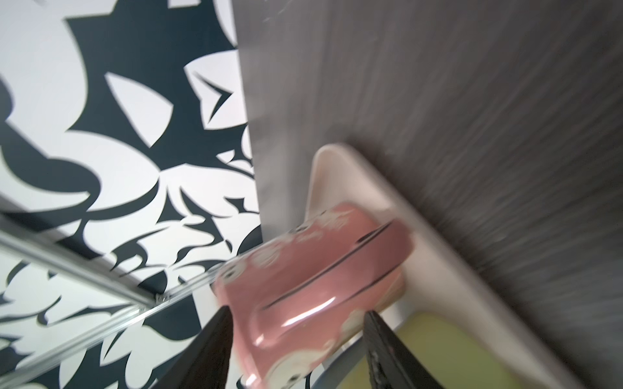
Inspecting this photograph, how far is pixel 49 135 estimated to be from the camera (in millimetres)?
298

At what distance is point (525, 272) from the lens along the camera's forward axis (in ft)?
0.291

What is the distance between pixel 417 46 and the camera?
0.093 meters

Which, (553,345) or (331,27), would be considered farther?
(331,27)

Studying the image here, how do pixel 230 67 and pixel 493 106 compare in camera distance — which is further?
pixel 230 67

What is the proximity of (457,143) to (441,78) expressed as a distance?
2.6cm

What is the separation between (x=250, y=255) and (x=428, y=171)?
12.0 cm

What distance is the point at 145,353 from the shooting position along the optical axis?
2.183 ft

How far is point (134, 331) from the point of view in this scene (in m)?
0.693

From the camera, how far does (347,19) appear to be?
12.0 cm

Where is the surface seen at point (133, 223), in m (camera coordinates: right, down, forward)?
(-0.361, 0.055, 0.473)

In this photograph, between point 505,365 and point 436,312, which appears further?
point 436,312

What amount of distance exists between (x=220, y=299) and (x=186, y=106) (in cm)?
32.9

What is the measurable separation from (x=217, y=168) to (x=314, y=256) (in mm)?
400

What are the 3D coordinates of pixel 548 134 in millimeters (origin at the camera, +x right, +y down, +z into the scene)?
(79, -18, 69)

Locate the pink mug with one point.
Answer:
(313,269)

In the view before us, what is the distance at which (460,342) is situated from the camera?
0.124m

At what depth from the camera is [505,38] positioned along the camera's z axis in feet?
0.228
